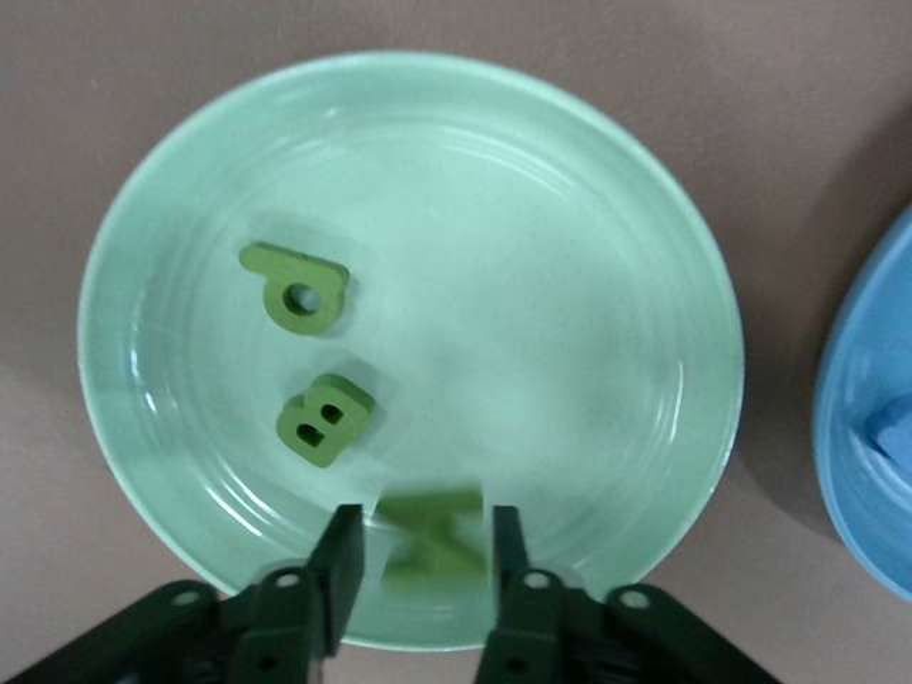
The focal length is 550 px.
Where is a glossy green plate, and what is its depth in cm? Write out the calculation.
Pixel: (629, 214)
Endpoints: (110, 468), (705, 226)
Apparent size = sqrt((705 - 110)^2 + (468 - 226)^2) = 642 px
Actual size ≈ 19.2 cm
Distance = focal length * actual size / apparent size = 550 * 19.2 / 642 = 16.4 cm
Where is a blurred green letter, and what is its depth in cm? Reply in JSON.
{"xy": [428, 537], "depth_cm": 17.4}
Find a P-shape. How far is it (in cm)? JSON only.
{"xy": [294, 287], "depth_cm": 17.2}
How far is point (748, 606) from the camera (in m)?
0.228
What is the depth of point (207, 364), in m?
0.185
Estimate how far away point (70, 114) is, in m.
0.162
